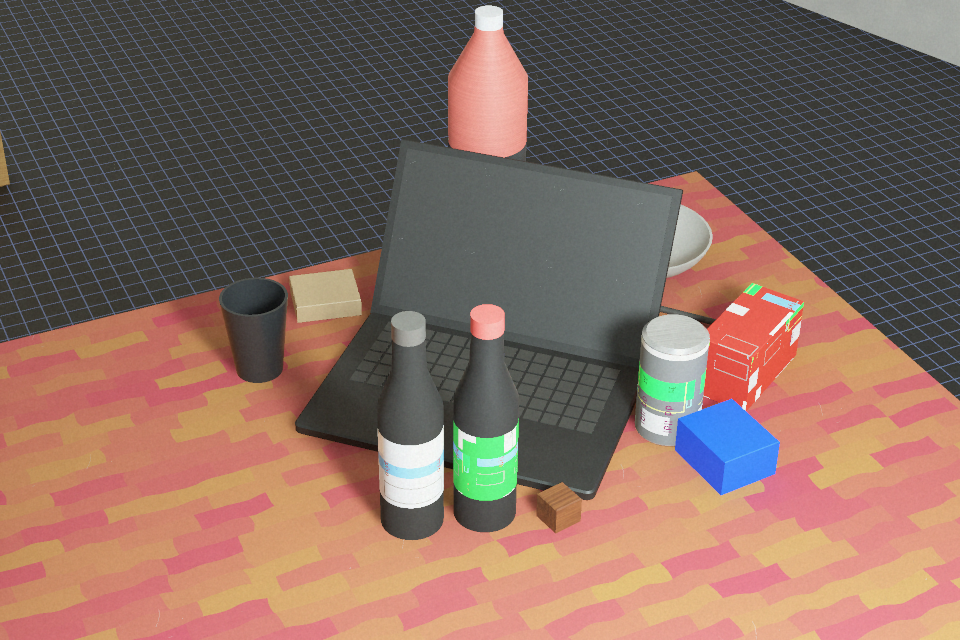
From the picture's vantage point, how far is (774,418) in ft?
5.580

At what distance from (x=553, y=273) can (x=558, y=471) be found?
25.4cm

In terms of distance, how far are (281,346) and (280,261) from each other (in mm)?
1586

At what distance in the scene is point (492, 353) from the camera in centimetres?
145.5

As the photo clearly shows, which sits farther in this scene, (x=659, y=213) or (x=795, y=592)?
(x=659, y=213)

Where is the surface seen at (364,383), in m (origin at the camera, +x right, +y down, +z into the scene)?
(-0.120, 0.066, 1.723)

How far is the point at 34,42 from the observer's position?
13.413ft

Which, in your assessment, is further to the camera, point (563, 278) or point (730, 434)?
point (563, 278)

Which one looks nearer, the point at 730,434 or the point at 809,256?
the point at 730,434

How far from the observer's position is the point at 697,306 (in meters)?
1.864

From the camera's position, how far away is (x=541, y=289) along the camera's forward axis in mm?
1775

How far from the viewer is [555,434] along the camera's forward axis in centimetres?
165.7

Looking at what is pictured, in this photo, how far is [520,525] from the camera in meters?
1.565

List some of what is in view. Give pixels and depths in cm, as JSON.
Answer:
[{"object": "block", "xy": [559, 507], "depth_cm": 154.2}]

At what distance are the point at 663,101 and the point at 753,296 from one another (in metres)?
2.171

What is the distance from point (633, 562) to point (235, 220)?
2.049 m

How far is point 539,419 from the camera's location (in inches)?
66.01

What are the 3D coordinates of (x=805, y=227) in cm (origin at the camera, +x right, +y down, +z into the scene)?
(67.4, -19.2, 341.9)
